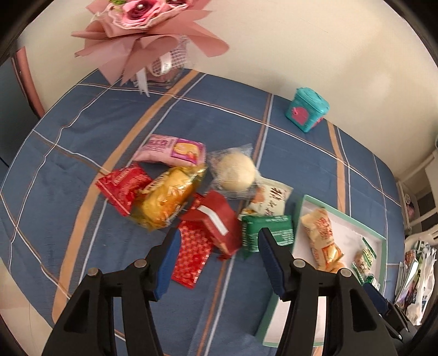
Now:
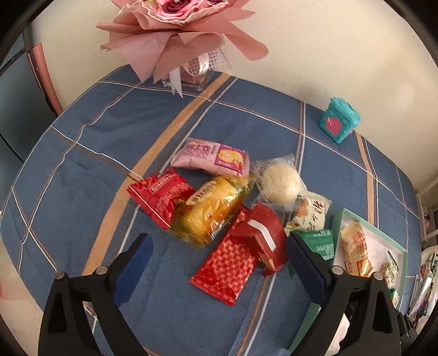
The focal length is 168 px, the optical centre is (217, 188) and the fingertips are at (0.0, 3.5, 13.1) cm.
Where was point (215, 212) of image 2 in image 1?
[167, 199]
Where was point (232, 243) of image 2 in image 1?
[187, 229]
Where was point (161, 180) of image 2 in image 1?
[123, 173]
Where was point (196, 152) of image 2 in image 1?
[155, 146]
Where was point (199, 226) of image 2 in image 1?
[153, 212]
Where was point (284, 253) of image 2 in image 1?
[238, 238]
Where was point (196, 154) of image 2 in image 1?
[155, 148]
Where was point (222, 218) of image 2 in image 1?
[176, 205]
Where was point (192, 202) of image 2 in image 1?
[147, 191]
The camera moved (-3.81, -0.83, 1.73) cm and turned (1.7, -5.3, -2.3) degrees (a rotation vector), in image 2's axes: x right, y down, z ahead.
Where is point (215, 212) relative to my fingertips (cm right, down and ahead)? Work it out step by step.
In image 1: (167, 199)
Lens distortion: small
Without the rotation = (167, 199) rotated by (-1.7, 5.3, 2.3) degrees = (183, 202)
Disparity in x = 183 − 215 = -32 px
Pixels from centre = 183 − 217 = -34 px
Depth = (focal length × move right − pixels from centre × move ahead) ÷ disparity = (168 × (-3.81) − (-34) × 1.73) ÷ (-32) = (-640.08 − (-58.82)) ÷ (-32) = -581.26 ÷ (-32) = 18.2 cm
Right of the camera = (x − centre x) × depth ÷ focal length = (215 − 217) × 18.2 ÷ 168 = -0.2 cm
Down from the camera = (y − centre y) × depth ÷ focal length = (212 − 188) × 18.2 ÷ 168 = 2.6 cm
From the fingertips = (right, down, depth) − fingertips = (-0.2, 2.6, 18.2) − (0.0, 3.5, 13.1) = (-0.2, -0.9, 5.1) cm
Would the fingertips close on that exact spot? no
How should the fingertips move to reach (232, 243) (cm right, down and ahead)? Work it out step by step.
In image 1: (187, 229)
Lens distortion: small
Without the rotation = (187, 229) rotated by (-1.7, 5.3, 2.3) degrees = (201, 233)
Disparity in x = 201 − 232 = -31 px
Pixels from centre = 201 − 217 = -16 px
Depth = (focal length × move right − pixels from centre × move ahead) ÷ disparity = (168 × (-3.81) − (-16) × 1.73) ÷ (-31) = (-640.08 − (-27.68)) ÷ (-31) = -612.4 ÷ (-31) = 19.8 cm
Right of the camera ≈ 1.7 cm
Down from the camera ≈ 6.7 cm
From the fingertips = (right, down, depth) − fingertips = (1.7, 6.7, 19.8) − (0.0, 3.5, 13.1) = (1.7, 3.2, 6.7) cm
Would the fingertips close on that exact spot? no
